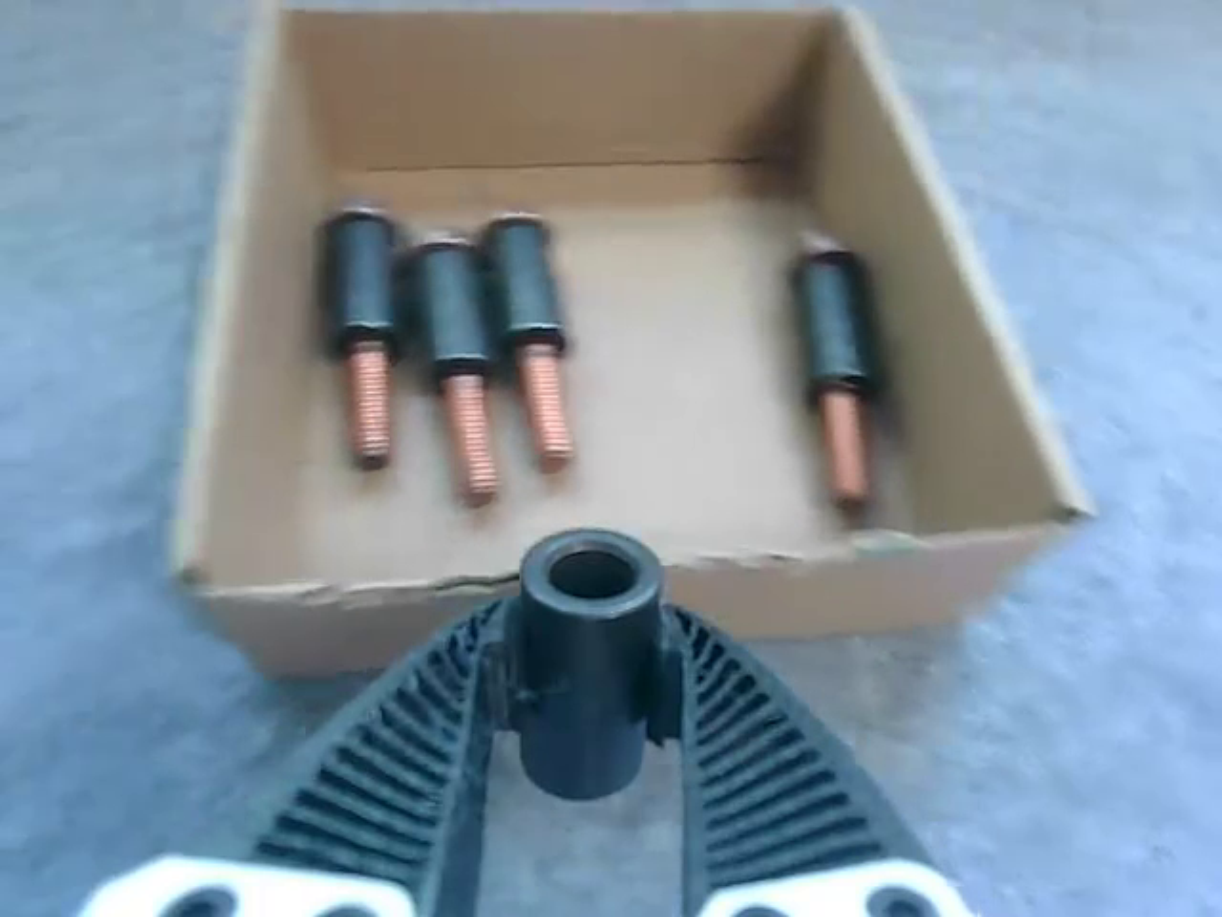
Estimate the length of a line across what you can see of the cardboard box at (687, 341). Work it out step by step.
True span ≈ 15.1 cm
Endpoints: (204, 340), (1013, 343)
Span in the image = √((1013 - 204)² + (343 - 340)²) = 809 px
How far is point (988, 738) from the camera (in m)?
0.18
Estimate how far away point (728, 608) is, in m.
0.16
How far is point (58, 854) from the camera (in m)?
0.16
